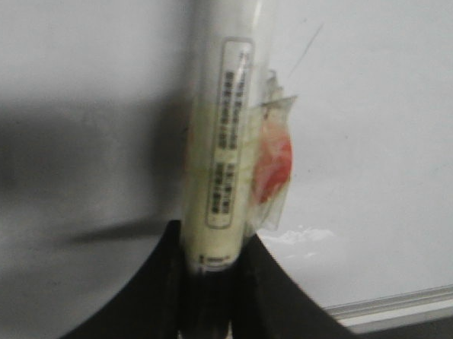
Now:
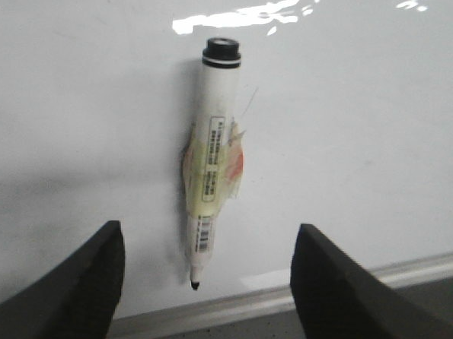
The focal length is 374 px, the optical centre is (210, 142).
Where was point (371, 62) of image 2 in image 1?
out of view
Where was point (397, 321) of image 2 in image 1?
on the gripper
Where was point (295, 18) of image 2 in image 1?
out of view
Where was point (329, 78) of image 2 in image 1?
[425, 1]
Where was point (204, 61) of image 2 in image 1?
out of view
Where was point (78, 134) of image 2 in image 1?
[0, 85]
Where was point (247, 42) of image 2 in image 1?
out of view
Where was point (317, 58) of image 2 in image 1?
out of view
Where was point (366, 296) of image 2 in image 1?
on the gripper
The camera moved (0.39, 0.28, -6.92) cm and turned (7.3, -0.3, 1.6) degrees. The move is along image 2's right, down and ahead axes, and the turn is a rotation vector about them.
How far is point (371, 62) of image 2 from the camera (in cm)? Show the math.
In image 1: out of view, so can't triangulate
Depth ~ 18.2 cm
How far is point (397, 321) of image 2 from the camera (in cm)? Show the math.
In image 1: it moves with the camera, so can't triangulate
Depth ~ 6.8 cm
